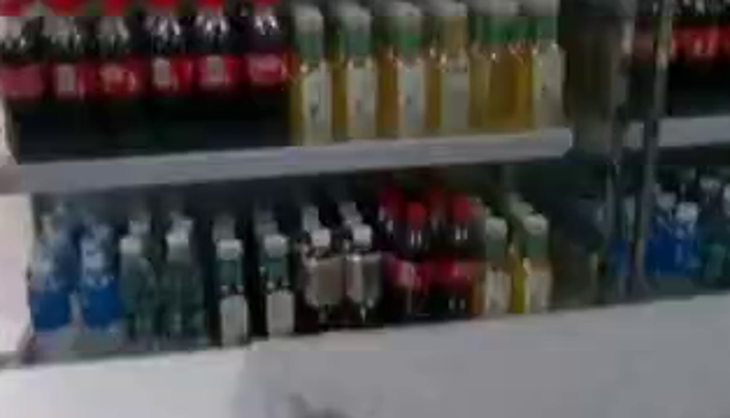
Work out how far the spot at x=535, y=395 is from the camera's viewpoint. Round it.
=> 37 centimeters.
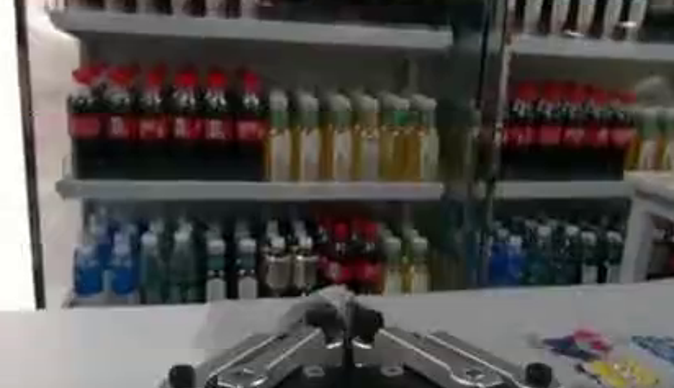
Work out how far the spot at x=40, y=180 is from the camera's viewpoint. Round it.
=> 106 centimeters.
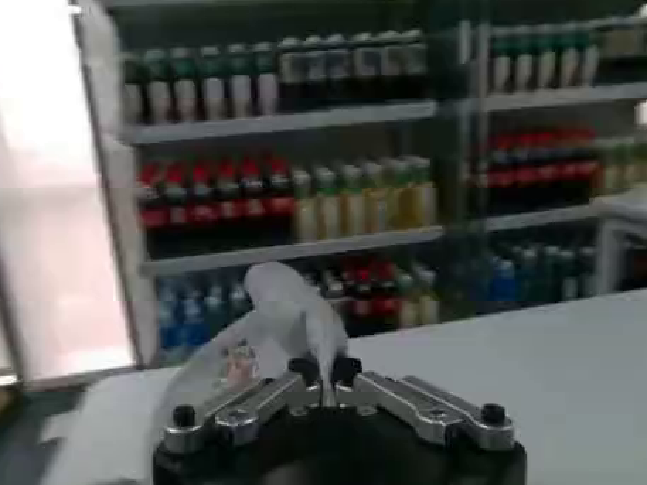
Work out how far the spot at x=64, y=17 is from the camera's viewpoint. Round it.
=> 164 centimeters.
